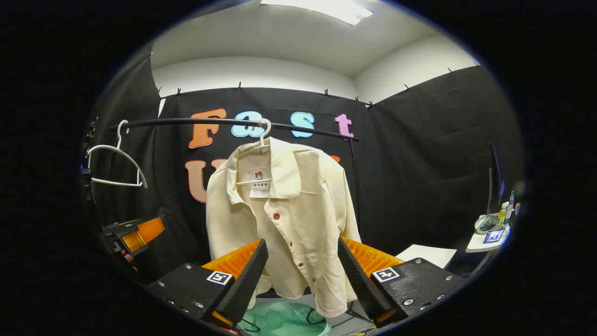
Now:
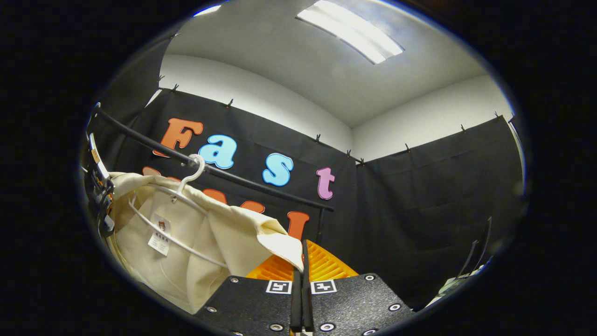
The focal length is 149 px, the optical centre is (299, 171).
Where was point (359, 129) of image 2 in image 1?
[359, 77]
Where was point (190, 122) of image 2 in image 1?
[212, 111]
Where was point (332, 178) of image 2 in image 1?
[349, 122]
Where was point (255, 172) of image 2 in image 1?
[285, 131]
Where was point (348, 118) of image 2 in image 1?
[347, 71]
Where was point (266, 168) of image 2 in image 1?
[292, 126]
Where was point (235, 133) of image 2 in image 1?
[256, 106]
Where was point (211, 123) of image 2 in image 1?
[231, 105]
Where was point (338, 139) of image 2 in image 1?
[344, 89]
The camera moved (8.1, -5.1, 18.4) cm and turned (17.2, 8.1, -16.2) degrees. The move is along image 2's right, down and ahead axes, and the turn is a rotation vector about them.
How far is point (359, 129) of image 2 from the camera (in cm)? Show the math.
Match in image 1: (359, 77)
Lens distortion: too large to triangulate
Depth by eye ≈ 233.5 cm
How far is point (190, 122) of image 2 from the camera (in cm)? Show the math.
Match in image 1: (212, 111)
Lens distortion: too large to triangulate
Depth by eye ≈ 76.2 cm
